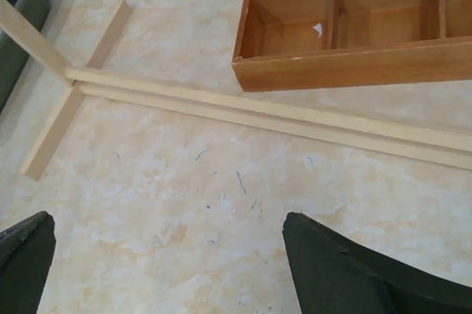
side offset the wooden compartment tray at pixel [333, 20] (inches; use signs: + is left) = -6
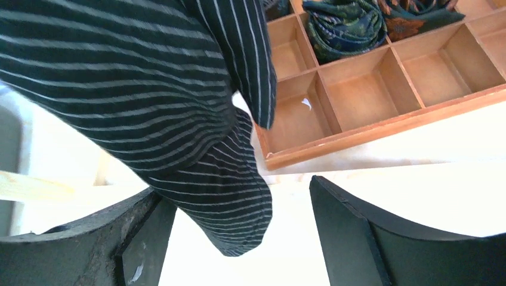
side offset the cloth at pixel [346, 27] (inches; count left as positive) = -4
